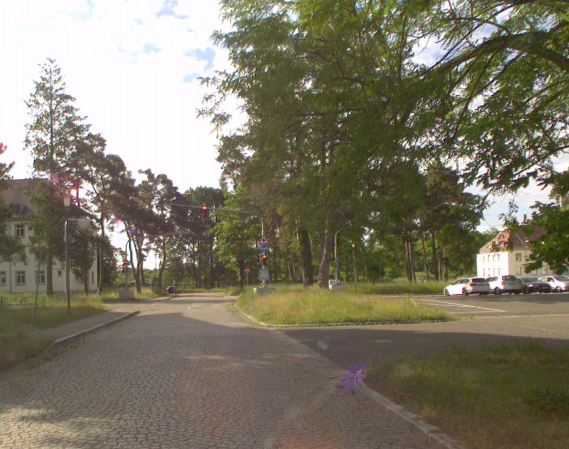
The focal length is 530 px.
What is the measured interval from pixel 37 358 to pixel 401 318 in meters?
12.8

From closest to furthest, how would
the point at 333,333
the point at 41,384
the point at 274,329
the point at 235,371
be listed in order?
the point at 41,384, the point at 235,371, the point at 333,333, the point at 274,329

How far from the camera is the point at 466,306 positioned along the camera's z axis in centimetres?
2558

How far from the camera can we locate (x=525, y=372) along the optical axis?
7.51 metres

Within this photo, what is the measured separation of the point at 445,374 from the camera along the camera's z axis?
7.10 metres

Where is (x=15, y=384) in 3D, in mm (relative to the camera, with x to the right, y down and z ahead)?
(-4431, 2581, 7872)

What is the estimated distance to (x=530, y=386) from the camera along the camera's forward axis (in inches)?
219

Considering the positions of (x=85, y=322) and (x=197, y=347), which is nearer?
(x=197, y=347)

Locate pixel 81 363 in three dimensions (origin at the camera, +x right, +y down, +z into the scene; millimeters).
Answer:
(-4096, 2741, 9842)

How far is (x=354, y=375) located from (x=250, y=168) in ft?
13.5

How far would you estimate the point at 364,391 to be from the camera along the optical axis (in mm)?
7216

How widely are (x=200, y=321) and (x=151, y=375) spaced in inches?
503

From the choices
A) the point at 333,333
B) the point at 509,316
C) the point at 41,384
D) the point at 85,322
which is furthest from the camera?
the point at 509,316

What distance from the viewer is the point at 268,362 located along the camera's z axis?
393 inches

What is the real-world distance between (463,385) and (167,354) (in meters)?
6.42

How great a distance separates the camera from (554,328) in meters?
15.8

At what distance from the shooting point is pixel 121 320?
23339 mm

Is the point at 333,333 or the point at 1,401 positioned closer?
the point at 1,401

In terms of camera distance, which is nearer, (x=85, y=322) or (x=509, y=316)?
(x=85, y=322)

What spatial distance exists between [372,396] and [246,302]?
22550mm

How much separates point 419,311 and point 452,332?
18.0 feet

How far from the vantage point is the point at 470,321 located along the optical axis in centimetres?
1891

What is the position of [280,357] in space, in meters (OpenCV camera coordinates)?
(-0.14, 2.73, 10.85)
